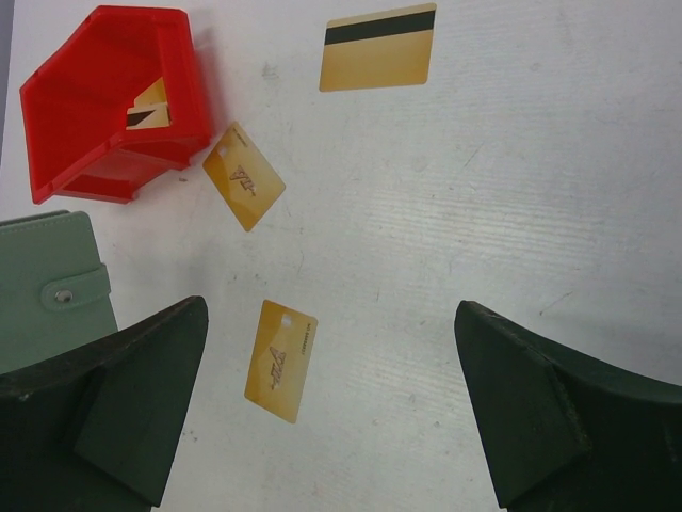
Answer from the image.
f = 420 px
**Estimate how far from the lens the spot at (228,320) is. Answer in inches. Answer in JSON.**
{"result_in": 14.1}

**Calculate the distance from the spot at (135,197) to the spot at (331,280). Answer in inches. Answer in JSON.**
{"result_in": 9.8}

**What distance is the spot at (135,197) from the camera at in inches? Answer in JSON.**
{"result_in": 16.8}

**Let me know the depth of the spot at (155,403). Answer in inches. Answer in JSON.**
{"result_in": 4.2}

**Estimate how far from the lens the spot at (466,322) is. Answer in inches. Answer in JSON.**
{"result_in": 5.4}

